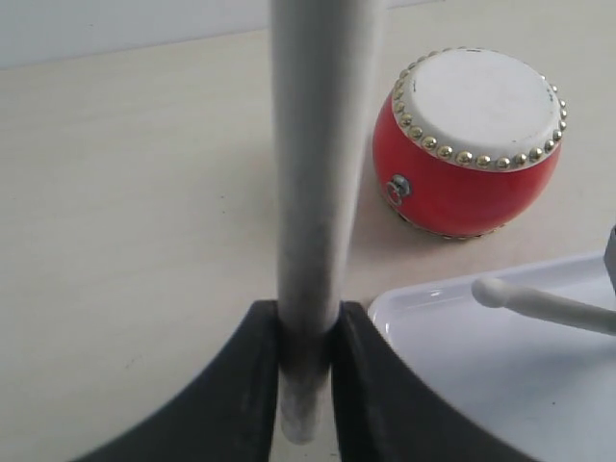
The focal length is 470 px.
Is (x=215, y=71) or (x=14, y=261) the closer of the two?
(x=14, y=261)

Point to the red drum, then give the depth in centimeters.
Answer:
[470,145], 32.7 centimeters

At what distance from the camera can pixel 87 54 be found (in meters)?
0.557

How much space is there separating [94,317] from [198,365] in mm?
91

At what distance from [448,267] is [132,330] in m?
0.253

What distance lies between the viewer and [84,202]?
0.428m

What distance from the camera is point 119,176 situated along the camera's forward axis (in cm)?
44.6

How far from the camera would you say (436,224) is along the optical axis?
382 millimetres

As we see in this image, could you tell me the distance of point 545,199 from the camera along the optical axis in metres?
0.434

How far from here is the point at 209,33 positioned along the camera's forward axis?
0.578m

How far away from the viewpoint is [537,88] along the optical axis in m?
0.359

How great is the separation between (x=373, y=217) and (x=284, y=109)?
1.179 ft

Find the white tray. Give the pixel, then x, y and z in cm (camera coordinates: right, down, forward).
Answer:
(500, 385), at (13.6, 12.3, 33.4)

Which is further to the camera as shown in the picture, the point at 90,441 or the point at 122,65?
the point at 122,65

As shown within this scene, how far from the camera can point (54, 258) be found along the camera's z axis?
394 mm

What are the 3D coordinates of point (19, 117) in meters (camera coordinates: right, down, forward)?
(-0.295, -0.094, 0.492)

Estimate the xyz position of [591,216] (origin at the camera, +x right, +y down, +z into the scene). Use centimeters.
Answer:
(25.2, 0.6, 42.3)

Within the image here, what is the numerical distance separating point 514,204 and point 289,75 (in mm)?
332
